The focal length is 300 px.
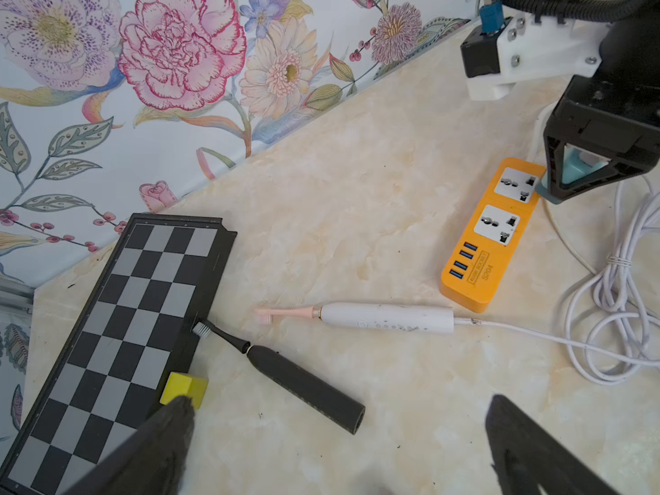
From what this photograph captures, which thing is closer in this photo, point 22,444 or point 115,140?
point 22,444

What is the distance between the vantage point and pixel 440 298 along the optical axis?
0.311 m

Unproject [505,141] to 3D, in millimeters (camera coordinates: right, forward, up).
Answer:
(219, 366, 124)

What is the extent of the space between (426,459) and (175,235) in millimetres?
371

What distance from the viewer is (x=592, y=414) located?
0.786 ft

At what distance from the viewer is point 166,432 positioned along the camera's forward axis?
85 millimetres

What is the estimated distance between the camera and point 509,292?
0.964 feet

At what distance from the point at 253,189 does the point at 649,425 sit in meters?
0.478

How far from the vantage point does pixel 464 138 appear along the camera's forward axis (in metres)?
0.385

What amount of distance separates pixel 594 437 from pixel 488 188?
0.221 m

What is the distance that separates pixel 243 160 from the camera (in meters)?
0.513

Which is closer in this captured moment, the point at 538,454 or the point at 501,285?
the point at 538,454

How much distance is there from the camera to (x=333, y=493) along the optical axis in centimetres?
27.0

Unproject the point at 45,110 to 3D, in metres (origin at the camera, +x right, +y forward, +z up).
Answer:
(-0.328, 0.358, 0.148)

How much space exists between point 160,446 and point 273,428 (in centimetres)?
25.7

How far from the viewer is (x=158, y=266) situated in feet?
1.280

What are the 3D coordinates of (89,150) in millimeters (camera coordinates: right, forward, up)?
(-316, 407, 120)

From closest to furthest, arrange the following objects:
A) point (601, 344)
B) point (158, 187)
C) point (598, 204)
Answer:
point (601, 344) < point (598, 204) < point (158, 187)

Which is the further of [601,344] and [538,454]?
[601,344]

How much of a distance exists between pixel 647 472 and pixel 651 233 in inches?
7.71

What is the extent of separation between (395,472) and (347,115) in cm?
42.7

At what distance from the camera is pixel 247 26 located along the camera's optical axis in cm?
37.8

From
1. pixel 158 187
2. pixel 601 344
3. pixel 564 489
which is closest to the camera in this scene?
pixel 564 489
